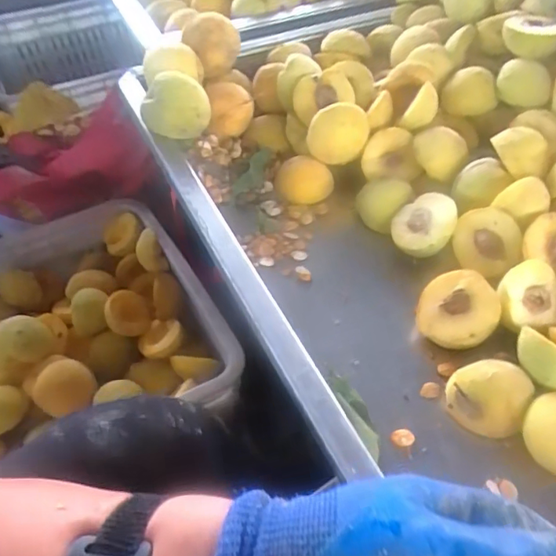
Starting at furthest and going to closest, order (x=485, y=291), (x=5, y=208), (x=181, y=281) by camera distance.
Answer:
(x=5, y=208), (x=181, y=281), (x=485, y=291)

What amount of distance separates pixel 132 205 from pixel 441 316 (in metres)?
0.504

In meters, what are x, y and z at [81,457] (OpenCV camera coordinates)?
(-0.109, 0.100, 0.295)

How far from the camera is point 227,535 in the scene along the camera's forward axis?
21.2cm

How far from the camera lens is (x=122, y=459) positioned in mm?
290

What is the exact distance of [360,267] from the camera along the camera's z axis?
0.491m

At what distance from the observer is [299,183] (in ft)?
1.796

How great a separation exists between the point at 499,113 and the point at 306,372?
1.275ft

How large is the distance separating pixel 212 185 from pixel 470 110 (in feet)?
0.936

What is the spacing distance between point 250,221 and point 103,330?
25.7 centimetres

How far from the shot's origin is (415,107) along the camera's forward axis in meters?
0.545

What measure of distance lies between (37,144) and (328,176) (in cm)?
52.2

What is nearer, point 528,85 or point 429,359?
point 429,359

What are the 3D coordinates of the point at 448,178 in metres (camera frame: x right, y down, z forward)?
(0.167, -0.096, 0.526)

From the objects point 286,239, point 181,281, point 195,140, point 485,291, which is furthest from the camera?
point 181,281

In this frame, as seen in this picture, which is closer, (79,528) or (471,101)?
(79,528)

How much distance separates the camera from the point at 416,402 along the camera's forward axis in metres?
0.393

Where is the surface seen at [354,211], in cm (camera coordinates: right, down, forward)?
(7.8, -6.5, 54.1)

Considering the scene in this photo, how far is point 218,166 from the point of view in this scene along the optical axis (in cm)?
56.1

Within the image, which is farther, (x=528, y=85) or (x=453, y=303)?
(x=528, y=85)

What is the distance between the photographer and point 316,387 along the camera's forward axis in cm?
34.1

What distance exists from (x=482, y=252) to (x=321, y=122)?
20.6 centimetres

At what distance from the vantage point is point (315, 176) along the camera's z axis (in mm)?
554
